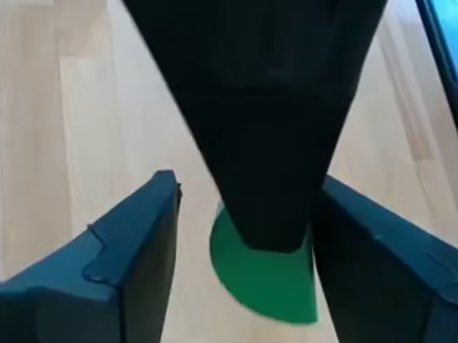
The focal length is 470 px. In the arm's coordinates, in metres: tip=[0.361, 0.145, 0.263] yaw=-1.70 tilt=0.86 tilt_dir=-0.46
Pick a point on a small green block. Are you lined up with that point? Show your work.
Small green block: pixel (259, 279)
Spot straight below the gripper: (89, 293)
Gap right in the picture ~ 0.003 m
Gap up in the picture ~ -0.018 m (measured in the arm's xy plane; from this camera angle, the point appears above the landing spot)
Picture right, in the arm's axes = (cos(yaw), sin(yaw)) = (cos(-1.70), sin(-1.70)) = (-0.129, -0.992)
Picture up, in the arm's axes = (-sin(yaw), cos(yaw)) = (0.992, -0.129)
Move = gap right * picture right + gap up * picture up = 0.003 * (-0.129, -0.992) + (-0.018) * (0.992, -0.129) = (-0.018, -0.001) m
New position = tip + move = (0.361, 0.145) + (-0.018, -0.001) = (0.343, 0.144) m
Length of the move = sqrt((-0.018)**2 + (-0.001)**2) = 0.018 m
Lined up (within 0.02 m)? 0.018 < 0.02, so yes
